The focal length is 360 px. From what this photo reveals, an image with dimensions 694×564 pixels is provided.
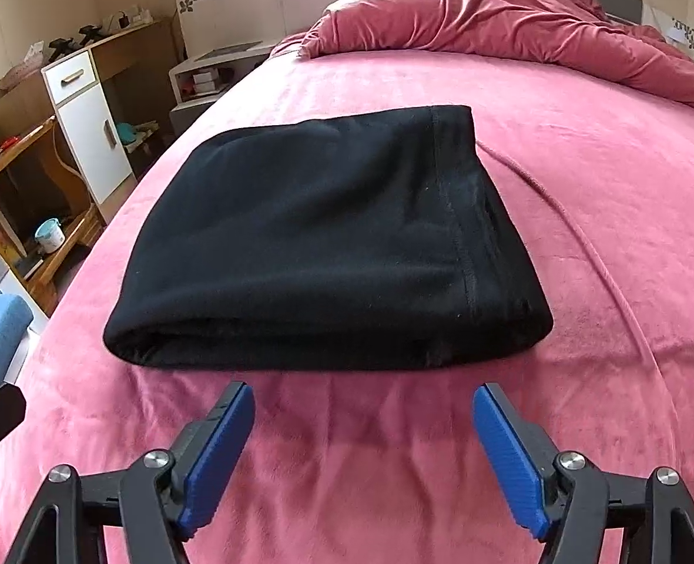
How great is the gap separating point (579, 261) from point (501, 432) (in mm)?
247

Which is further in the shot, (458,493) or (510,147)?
(510,147)

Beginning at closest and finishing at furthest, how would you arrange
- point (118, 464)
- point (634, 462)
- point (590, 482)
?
point (590, 482) < point (634, 462) < point (118, 464)

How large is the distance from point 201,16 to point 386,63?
1.394 m

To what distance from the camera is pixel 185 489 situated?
0.219ft

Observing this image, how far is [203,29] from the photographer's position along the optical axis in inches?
58.48

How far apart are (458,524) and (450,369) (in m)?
0.102

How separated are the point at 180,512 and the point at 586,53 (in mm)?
1270

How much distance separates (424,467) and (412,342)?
0.078 meters

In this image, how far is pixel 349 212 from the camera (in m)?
0.247

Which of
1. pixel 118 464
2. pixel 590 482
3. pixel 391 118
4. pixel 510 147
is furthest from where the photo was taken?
pixel 510 147

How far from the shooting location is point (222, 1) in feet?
4.465

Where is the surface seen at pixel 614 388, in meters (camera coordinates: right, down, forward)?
(0.189, 0.075, 0.197)

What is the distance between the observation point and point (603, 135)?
1.513 feet

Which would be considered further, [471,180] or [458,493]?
[471,180]

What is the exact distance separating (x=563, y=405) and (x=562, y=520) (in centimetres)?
17.9

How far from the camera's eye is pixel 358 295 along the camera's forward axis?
0.628 feet

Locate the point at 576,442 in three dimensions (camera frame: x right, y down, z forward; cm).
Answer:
(14.6, 10.3, 18.1)

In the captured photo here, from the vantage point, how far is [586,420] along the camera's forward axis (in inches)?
7.41

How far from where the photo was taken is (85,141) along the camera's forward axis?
1.131 metres

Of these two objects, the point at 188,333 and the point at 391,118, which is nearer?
the point at 188,333

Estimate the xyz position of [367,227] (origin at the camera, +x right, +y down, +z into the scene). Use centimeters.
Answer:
(1.3, -3.6, 23.6)

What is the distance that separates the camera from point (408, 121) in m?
0.282
